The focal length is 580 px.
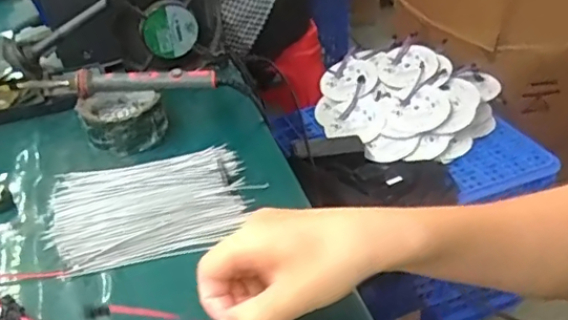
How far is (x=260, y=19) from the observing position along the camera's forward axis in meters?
1.295

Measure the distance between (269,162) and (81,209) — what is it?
0.173 meters

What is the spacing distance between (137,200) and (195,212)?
5.2cm

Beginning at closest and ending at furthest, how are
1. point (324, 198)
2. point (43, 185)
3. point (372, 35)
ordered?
point (43, 185) < point (324, 198) < point (372, 35)

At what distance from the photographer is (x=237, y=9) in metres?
1.240

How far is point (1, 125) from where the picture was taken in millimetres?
608

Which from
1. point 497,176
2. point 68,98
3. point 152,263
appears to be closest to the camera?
point 152,263

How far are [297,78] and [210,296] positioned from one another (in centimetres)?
110.1

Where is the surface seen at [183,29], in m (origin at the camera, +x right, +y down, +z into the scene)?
(-0.112, -0.144, 0.643)

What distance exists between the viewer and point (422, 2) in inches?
50.69

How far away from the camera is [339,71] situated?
1.257 meters

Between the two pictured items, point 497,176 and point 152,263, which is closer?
point 152,263

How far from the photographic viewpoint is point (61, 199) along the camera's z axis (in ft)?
1.626

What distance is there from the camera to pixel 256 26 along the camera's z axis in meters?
1.295

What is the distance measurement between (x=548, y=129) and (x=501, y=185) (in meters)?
0.434

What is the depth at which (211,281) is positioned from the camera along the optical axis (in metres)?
0.348

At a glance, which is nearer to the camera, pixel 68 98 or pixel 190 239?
pixel 190 239

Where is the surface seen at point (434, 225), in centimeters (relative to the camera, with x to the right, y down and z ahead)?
(8.8, 3.9, 35.1)

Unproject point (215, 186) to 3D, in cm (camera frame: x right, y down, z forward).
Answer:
(-5.9, 2.3, 49.4)

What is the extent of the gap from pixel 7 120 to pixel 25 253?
8.59 inches

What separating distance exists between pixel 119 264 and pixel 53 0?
333mm

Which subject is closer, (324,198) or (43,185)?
(43,185)

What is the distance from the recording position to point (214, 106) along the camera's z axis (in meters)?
0.622
